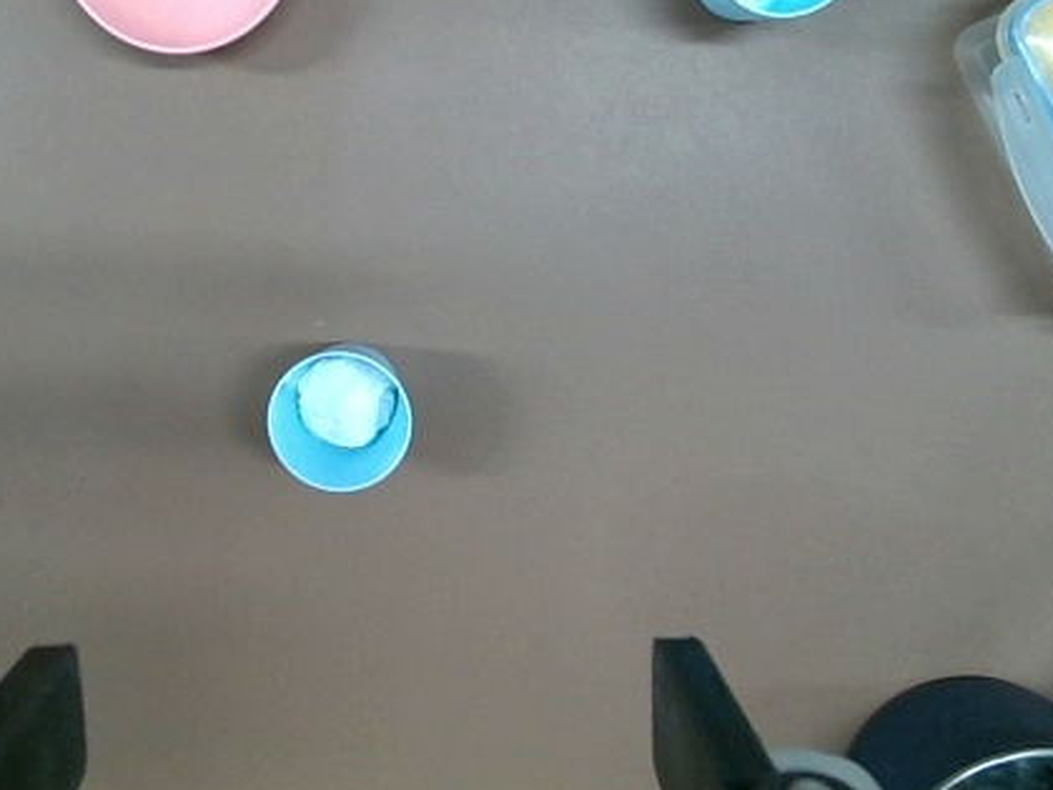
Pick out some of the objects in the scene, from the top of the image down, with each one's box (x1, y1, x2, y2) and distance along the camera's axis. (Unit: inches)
1. blue cup: [268, 344, 414, 494], 22.3 in
2. white ball: [296, 359, 396, 449], 22.3 in

